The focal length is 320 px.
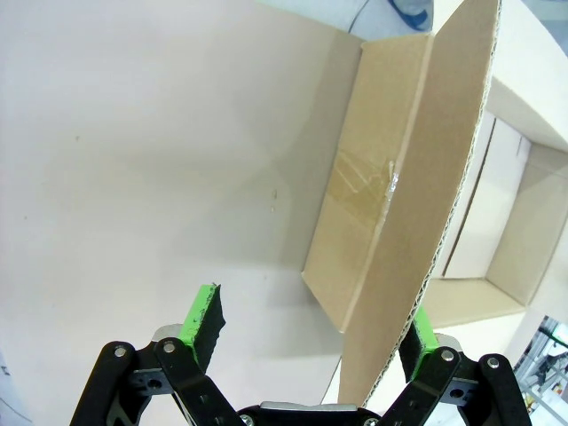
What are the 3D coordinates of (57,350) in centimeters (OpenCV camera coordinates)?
(-27.1, 15.8, 29.2)

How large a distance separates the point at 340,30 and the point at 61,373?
1.658 ft

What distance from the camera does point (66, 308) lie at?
0.28m

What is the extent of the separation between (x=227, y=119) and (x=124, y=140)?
0.09 metres

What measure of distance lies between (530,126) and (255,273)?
392 mm

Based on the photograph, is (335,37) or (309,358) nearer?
(335,37)

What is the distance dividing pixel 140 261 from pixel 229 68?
19.8 cm

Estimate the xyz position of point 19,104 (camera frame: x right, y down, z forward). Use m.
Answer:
(-0.239, -0.102, 0.206)

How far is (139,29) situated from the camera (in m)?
0.22

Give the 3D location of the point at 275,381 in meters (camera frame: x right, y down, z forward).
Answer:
(-0.012, 0.223, 0.400)

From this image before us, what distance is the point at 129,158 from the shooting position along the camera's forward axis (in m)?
0.26

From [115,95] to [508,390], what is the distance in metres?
0.31

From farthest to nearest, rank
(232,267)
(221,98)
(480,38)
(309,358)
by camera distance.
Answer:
(309,358) > (232,267) > (221,98) > (480,38)

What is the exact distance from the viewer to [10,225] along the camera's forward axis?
0.24 m

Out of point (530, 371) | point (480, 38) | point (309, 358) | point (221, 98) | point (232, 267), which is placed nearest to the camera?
point (480, 38)

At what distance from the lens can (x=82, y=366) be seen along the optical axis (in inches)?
12.13

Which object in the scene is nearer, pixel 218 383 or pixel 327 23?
pixel 327 23

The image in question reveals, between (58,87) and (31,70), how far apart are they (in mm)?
36

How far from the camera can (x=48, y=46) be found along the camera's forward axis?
0.20 metres

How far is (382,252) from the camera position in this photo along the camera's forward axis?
209mm

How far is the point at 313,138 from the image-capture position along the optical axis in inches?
11.88

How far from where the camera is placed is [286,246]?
0.33m

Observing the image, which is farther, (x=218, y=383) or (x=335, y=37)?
(x=218, y=383)
